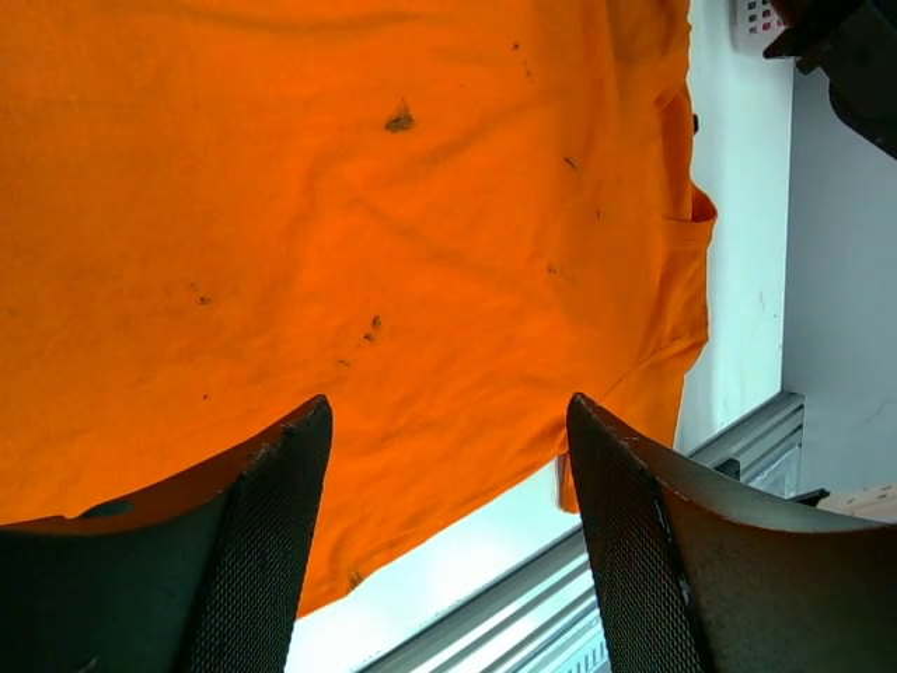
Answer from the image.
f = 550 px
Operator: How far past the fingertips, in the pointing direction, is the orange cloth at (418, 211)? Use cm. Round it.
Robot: 18 cm from the fingertips.
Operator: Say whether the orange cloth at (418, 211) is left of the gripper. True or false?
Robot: True
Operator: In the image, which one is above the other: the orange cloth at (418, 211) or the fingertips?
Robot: In the image, the orange cloth at (418, 211) is above the fingertips.
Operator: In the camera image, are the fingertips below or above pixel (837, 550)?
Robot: The fingertips appear above pixel (837, 550) in the camera image.
